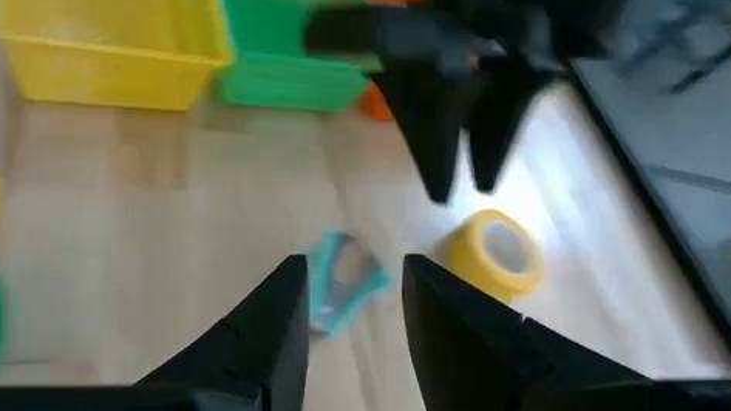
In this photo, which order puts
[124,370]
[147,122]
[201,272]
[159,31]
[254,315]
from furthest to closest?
[159,31] > [147,122] > [201,272] > [124,370] > [254,315]

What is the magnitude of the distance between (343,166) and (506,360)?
11.14 inches

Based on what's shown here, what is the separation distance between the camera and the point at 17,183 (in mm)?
227

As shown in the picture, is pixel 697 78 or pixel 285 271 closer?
pixel 285 271

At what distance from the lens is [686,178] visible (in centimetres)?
269.2

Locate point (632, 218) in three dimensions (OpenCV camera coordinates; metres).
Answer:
(0.253, 0.012, 0.502)

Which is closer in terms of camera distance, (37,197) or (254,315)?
(254,315)

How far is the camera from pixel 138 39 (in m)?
0.312

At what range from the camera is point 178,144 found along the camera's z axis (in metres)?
0.285

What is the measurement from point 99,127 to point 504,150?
0.213m

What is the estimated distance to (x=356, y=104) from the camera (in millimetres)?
384

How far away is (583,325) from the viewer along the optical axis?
1.250 feet

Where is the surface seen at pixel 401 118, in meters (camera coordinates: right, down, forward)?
(0.016, -0.042, 0.243)

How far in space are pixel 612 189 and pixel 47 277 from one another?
48.7cm

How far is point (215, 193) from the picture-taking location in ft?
0.921

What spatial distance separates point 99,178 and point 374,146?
190 millimetres

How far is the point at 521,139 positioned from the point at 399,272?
0.225 metres

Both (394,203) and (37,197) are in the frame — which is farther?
(394,203)

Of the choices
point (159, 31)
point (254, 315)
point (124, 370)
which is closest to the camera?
point (254, 315)

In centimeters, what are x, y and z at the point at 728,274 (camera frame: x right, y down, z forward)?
(159.5, 30.2, 236.8)

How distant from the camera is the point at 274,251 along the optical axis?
11.06 inches

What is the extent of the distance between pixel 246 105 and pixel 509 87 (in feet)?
0.570

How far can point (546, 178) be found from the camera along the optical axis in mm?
463
